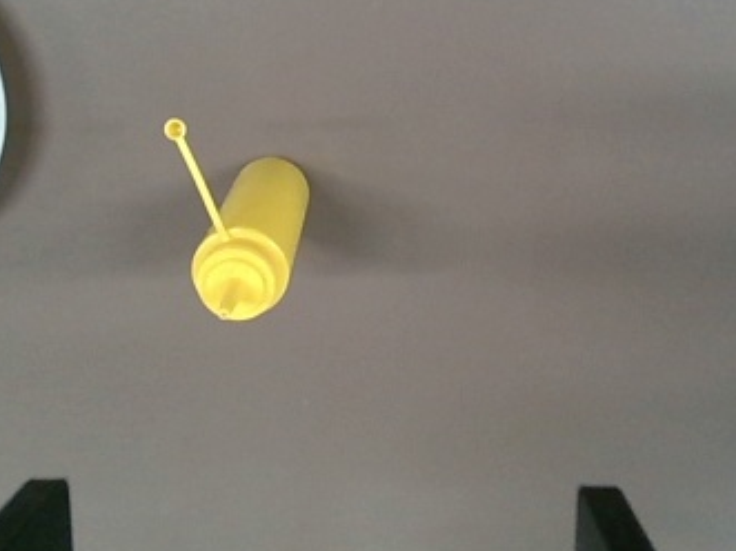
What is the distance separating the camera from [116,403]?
0.616m

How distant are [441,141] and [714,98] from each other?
0.174m

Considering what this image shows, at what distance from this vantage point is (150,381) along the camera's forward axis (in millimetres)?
609

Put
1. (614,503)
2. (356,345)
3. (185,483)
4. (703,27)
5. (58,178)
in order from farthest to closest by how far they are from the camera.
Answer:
(185,483) → (356,345) → (58,178) → (703,27) → (614,503)

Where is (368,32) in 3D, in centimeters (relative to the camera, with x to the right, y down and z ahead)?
(0.0, -14.9, 51.4)

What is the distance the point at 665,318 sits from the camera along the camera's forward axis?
58.6cm

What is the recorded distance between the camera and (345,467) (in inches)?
24.98

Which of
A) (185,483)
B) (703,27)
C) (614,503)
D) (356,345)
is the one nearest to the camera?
(614,503)

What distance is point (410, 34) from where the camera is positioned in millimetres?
514

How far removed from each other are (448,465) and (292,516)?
12.1 cm

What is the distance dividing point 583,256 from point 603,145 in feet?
0.249

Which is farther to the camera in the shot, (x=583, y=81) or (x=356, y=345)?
(x=356, y=345)

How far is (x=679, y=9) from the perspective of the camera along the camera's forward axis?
507mm

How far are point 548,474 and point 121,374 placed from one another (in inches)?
12.26

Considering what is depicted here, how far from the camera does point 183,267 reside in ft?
1.890

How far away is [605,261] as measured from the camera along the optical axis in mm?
569

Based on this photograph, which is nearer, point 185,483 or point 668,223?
point 668,223

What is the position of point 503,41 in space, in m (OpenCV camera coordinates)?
(0.083, -0.144, 0.515)

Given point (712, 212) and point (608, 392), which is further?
point (608, 392)

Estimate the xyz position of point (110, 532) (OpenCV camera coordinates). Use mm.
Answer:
(-190, 188, 658)

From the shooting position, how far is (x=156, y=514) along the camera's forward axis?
2.139 feet

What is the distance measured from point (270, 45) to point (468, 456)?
0.320 m

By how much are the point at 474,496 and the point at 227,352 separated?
21.0 cm
